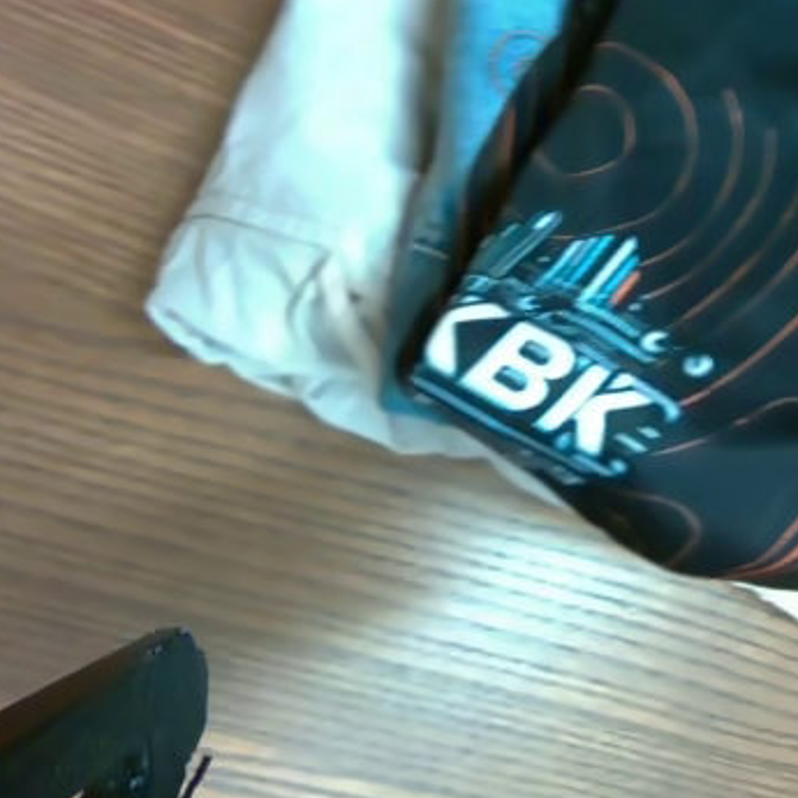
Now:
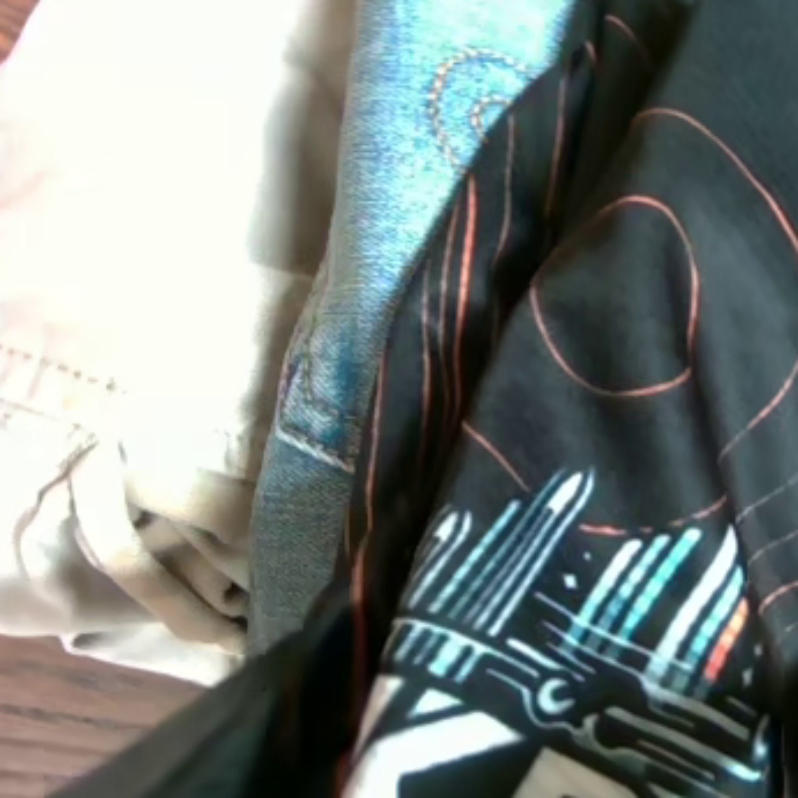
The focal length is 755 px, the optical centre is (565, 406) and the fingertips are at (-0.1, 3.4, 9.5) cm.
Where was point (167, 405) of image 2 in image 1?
[363, 236]
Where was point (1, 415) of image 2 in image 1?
[283, 242]
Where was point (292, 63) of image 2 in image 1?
[413, 53]
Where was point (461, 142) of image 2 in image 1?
[508, 83]
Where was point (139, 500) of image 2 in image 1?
[352, 287]
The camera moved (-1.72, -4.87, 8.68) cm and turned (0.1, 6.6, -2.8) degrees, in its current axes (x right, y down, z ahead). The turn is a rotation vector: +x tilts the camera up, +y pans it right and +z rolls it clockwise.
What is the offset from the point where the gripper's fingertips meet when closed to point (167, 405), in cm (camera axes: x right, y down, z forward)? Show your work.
Same point in image 1: (363, 236)
Lens distortion: small
Without the rotation = (363, 236) rotated by (-0.1, -6.6, 2.8) degrees = (276, 219)
Parallax in y = 219 − 405 = -186 px
Pixels from centre = 219 − 406 = -187 px
Depth = (focal length × move down − pixels from centre × move ahead) / parallax = (755 × (-4.87) − (-187) × 8.68) / (-186) = (-3676.85 − (-1623.16)) / (-186) = -2053.69 / (-186) = 11.0 cm
Right of the camera = (x − centre x) × depth / focal length = (167 − 565) × 11.0 / 755 = -5.8 cm
Down from the camera = (y − centre y) × depth / focal length = (405 − 406) × 11.0 / 755 = 0.0 cm
Offset = (right, down, depth) − fingertips = (-5.8, 0.0, 11.0) − (-0.1, 3.4, 9.5) = (-5.7, -3.4, 1.5) cm
Would the fingertips close on that exact spot? no
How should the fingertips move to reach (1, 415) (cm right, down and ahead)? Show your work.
Same point in image 1: (283, 242)
Lens distortion: small
Without the rotation = (283, 242) rotated by (-0.1, -6.6, 2.8) degrees = (188, 219)
Parallax in y = 219 − 415 = -196 px
Pixels from centre = 219 − 406 = -187 px
Depth = (focal length × move down − pixels from centre × move ahead) / parallax = (755 × (-4.87) − (-187) × 8.68) / (-196) = (-3676.85 − (-1623.16)) / (-196) = -2053.69 / (-196) = 10.5 cm
Right of the camera ≈ -8.0 cm
Down from the camera ≈ 0.1 cm
Offset = (right, down, depth) − fingertips = (-8.0, 0.1, 10.5) − (-0.1, 3.4, 9.5) = (-7.9, -3.3, 1.0) cm
Would the fingertips close on that exact spot? no
